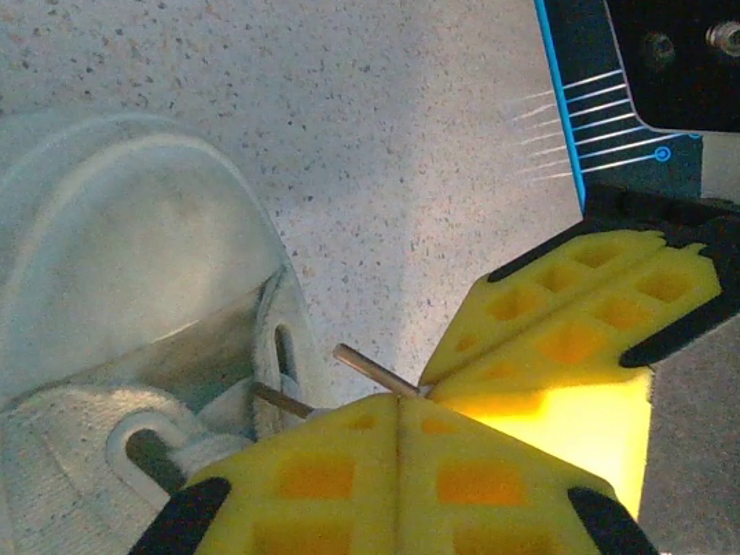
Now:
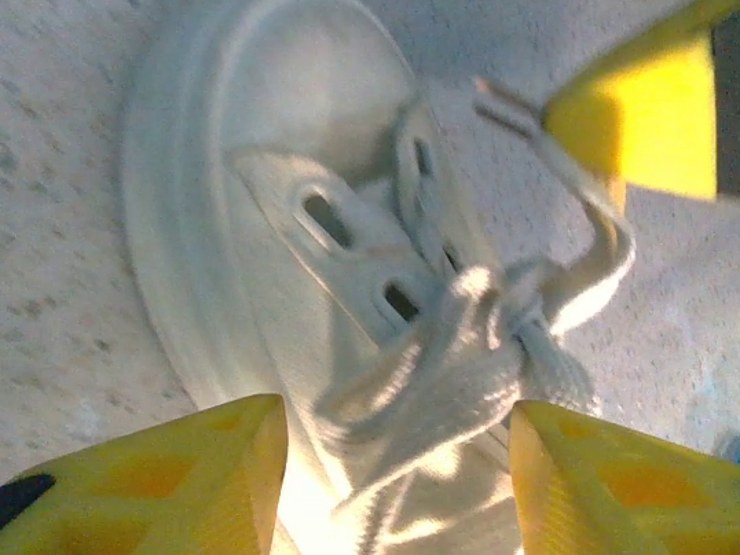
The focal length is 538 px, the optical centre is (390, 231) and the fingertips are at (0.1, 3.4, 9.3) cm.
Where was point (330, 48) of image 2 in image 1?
[178, 224]
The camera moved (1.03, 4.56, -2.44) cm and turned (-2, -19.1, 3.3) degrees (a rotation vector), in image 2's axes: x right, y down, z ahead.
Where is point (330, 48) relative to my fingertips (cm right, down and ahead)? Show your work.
Same point in image 1: (178, 224)
Lens distortion: small
Without the rotation = (178, 224) rotated by (2, 19.1, -3.3) degrees = (367, 213)
Shift in y = 213 - 48 = 165 px
Pixels from centre = 213 - 231 = -18 px
Depth = (focal length · move down - pixels from centre · move ahead) / shift = (538 · 4.56 - (-18) · (-2.44)) / 165 = (2453.28 - 43.92) / 165 = 2409.36 / 165 = 14.6 cm
Right of the camera = (x - centre x) · depth / focal length = (330 - 390) · 14.6 / 538 = -1.6 cm
Down from the camera = (y - centre y) · depth / focal length = (48 - 231) · 14.6 / 538 = -5.0 cm
From the fingertips = (right, down, depth) - fingertips = (-1.6, -5.0, 14.6) - (0.1, 3.4, 9.3) = (-1.7, -8.4, 5.3) cm
Between the fingers? no
